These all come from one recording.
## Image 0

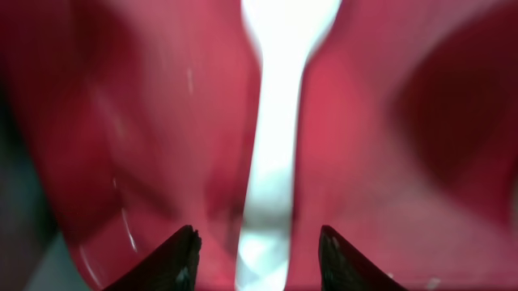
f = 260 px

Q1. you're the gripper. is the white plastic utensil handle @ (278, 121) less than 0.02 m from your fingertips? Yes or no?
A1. no

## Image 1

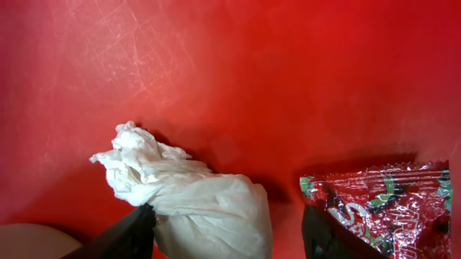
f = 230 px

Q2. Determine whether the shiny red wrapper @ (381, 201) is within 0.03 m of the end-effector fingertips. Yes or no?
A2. no

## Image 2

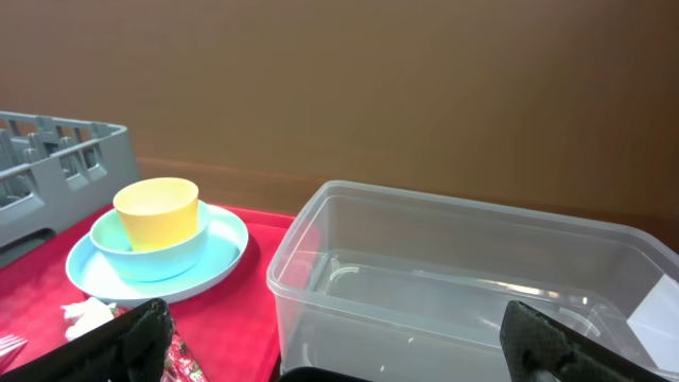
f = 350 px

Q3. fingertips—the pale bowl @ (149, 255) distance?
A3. around 0.284 m

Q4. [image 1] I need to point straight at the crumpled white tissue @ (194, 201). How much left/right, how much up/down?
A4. left by 0.013 m; up by 0.008 m

